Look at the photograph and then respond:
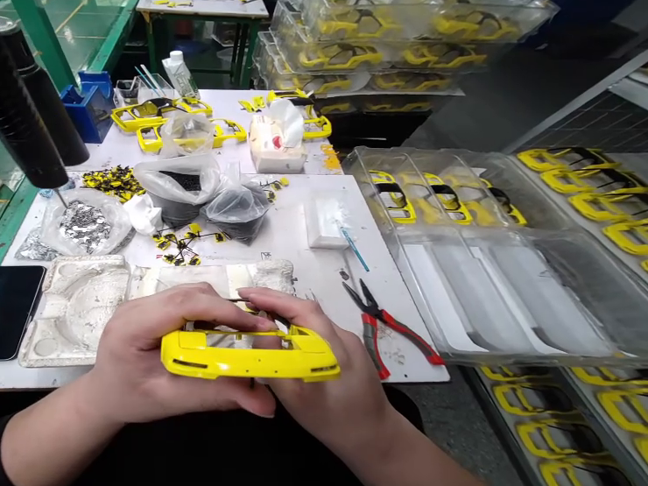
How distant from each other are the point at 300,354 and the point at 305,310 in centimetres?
6.5

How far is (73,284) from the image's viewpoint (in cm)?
25.1

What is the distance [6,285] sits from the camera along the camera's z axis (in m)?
0.257

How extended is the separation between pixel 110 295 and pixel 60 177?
0.649 ft

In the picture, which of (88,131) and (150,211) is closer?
(150,211)

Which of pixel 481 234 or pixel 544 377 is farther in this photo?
pixel 544 377

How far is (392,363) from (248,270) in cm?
23.7

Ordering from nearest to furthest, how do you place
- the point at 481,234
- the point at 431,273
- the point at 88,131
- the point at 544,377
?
the point at 88,131
the point at 431,273
the point at 481,234
the point at 544,377

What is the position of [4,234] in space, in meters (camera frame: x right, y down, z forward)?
(-0.492, -0.016, 0.290)

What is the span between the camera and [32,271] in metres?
0.276

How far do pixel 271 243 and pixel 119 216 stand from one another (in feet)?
0.820

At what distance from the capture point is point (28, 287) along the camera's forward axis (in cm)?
26.6

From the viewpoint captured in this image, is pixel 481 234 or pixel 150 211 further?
pixel 481 234

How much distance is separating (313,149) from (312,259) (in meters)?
0.370

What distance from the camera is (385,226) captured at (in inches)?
26.34

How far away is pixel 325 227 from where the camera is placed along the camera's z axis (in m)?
0.485

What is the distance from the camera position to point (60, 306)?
0.766 ft

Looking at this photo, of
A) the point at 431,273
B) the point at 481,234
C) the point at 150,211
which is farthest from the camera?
the point at 481,234

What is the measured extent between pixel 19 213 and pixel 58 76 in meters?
0.441

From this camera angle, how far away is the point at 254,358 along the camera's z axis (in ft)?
0.427

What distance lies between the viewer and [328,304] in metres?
0.425

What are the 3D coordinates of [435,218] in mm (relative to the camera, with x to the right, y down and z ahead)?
(235, -77, 791)

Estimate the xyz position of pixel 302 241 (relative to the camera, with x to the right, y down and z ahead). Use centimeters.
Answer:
(-3.5, -0.3, 48.2)
